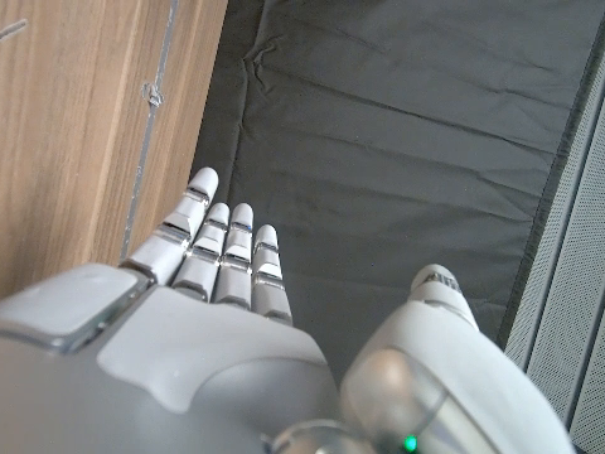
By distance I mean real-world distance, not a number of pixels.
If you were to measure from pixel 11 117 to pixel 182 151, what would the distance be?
352 millimetres

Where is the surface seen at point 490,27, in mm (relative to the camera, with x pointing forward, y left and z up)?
(699, -417, 414)

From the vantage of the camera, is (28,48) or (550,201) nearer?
(28,48)

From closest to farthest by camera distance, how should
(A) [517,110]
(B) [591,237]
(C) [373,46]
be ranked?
(C) [373,46]
(A) [517,110]
(B) [591,237]

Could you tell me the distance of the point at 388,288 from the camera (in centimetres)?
70.2

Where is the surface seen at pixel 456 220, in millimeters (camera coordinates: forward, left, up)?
(725, -366, 14)

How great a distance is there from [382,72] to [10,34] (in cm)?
65.4

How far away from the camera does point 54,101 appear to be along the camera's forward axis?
0.163m

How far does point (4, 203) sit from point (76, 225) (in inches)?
2.92

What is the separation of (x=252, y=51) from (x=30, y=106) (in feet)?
1.707

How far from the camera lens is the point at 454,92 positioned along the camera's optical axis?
69.4cm

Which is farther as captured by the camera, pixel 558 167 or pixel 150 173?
pixel 558 167

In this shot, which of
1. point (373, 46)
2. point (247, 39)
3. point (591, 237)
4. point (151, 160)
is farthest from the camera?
point (591, 237)

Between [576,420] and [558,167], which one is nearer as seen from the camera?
[558,167]

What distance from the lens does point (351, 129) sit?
2.122 feet

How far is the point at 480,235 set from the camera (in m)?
0.744

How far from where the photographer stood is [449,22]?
2.222 ft

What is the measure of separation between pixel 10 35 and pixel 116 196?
162 millimetres

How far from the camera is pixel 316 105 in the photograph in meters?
0.625

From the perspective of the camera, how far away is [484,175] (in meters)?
0.729

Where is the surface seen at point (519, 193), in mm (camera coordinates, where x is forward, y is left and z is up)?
(756, -525, 74)

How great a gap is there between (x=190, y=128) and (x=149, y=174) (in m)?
0.182

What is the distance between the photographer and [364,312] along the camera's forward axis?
69.5 cm
